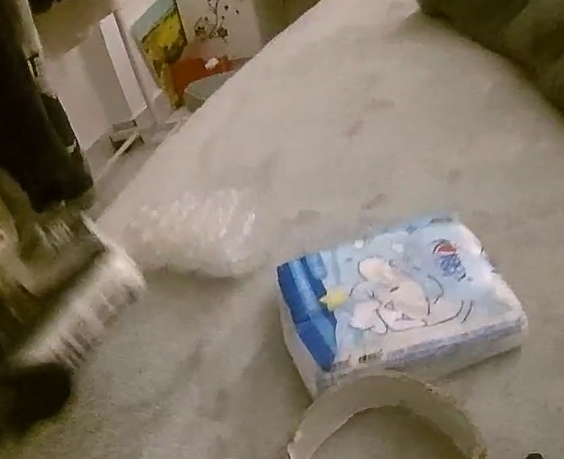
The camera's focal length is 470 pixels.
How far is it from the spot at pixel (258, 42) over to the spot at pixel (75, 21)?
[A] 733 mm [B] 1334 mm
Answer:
A
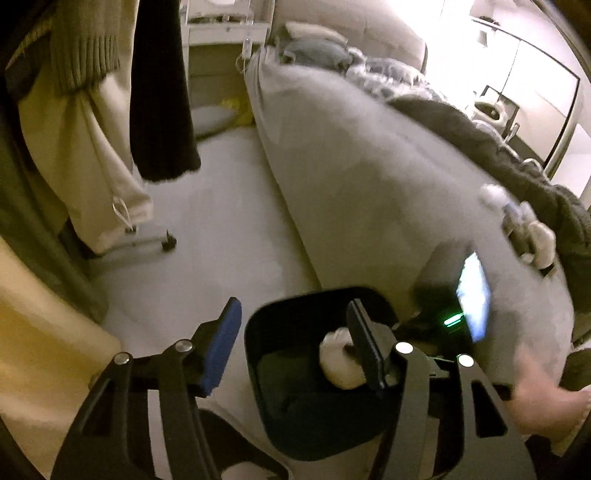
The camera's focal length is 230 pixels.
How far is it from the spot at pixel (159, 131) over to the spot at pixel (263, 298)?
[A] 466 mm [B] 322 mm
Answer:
A
